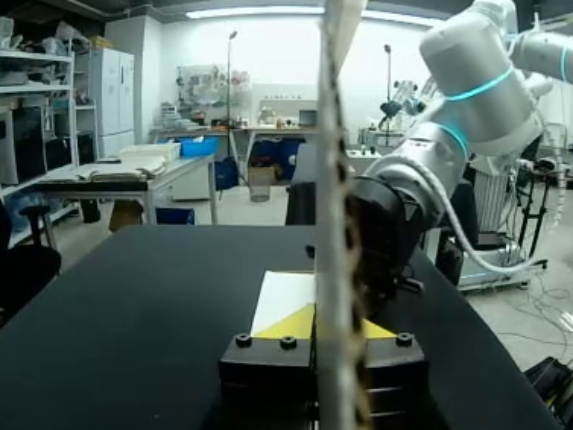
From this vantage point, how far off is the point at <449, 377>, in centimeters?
Approximately 28.6 cm
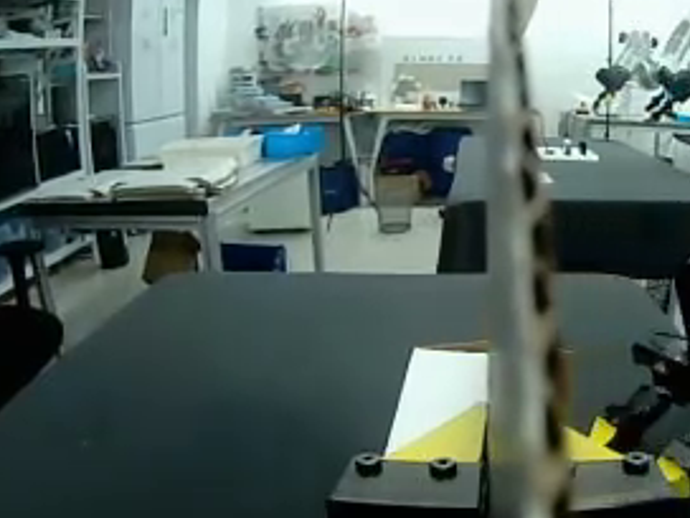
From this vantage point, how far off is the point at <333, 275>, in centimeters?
Approximately 76.2 cm
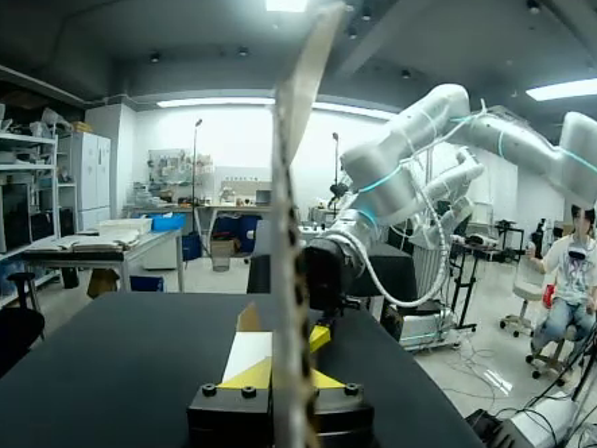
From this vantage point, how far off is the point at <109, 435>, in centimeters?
Approximately 20.4 cm
